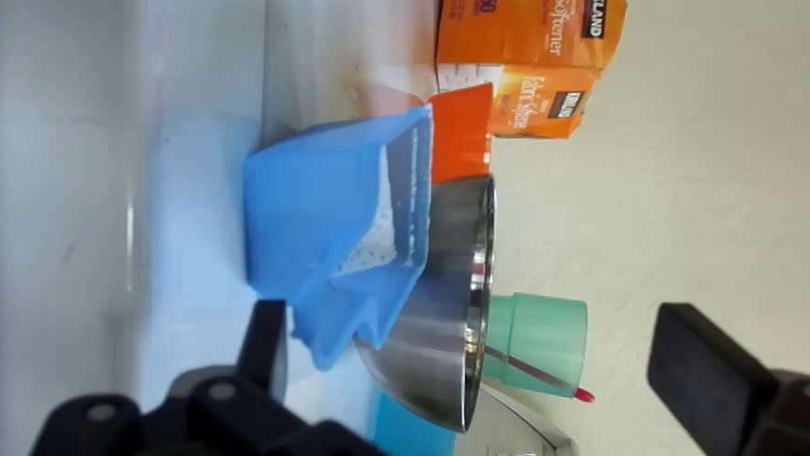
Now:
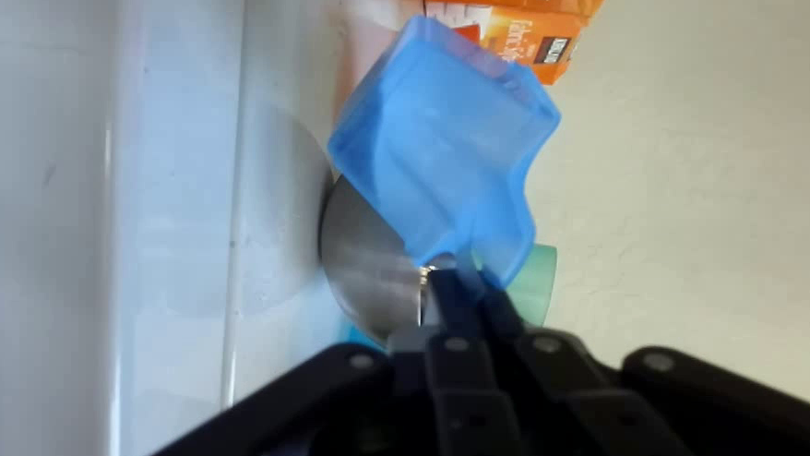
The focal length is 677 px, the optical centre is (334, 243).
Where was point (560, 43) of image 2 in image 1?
[573, 97]
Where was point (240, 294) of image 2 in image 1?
hidden
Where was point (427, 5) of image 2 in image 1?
[438, 66]
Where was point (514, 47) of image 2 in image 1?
[527, 103]
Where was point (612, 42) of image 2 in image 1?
[623, 94]
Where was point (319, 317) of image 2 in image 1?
[349, 383]
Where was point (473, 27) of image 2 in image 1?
[486, 85]
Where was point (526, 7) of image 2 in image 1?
[537, 64]
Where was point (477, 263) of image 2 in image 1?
moved
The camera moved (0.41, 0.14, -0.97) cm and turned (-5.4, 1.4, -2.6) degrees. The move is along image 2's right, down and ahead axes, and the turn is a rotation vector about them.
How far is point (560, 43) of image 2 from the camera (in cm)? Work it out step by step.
Same point in image 1: (573, 97)
Lens distortion: small
Corrected for the turn = (573, 97) rotated by (5.4, -1.4, 2.6) degrees = (568, 41)
Parallax in x = 568 - 560 = 8 px, too small to triangulate
Depth: about 56.6 cm
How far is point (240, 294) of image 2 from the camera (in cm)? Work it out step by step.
Same point in image 1: hidden, so can't triangulate
Depth: about 24.5 cm
